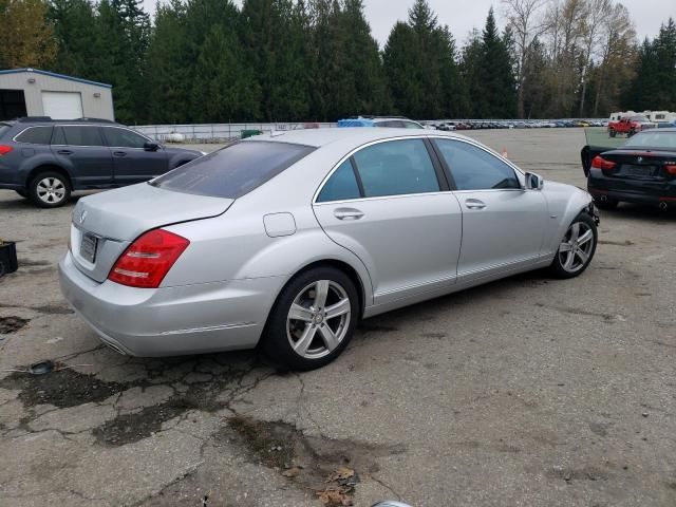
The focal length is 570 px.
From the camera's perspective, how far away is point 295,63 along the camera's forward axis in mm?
53531

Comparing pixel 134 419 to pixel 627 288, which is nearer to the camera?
pixel 134 419

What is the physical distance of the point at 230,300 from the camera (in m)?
3.21

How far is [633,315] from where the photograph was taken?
15.5 ft

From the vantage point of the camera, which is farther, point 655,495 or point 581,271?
point 581,271

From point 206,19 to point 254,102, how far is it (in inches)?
400

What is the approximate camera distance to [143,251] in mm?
3104

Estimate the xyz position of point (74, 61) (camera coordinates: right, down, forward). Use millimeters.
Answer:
(-22419, -16309, 48375)

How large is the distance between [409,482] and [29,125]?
9.78 meters

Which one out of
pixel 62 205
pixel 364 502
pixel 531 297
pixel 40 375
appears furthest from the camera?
pixel 62 205

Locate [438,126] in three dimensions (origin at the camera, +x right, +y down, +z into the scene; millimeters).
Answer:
(9308, -11744, 52469)

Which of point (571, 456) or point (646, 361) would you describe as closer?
point (571, 456)

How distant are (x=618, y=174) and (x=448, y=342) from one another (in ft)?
20.0

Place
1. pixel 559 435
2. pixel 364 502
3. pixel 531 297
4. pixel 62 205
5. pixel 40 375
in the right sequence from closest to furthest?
pixel 364 502 < pixel 559 435 < pixel 40 375 < pixel 531 297 < pixel 62 205

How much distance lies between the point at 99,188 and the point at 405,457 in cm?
963

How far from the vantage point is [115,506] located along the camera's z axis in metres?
2.47

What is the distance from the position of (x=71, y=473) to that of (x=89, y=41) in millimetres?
55339

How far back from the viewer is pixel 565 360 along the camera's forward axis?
3842 mm

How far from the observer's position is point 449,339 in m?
4.23

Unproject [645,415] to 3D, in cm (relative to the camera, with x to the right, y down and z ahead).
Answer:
(171, 90, 316)

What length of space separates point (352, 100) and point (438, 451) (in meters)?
57.5

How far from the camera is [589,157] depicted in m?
10.5

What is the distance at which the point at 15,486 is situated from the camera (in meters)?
2.59
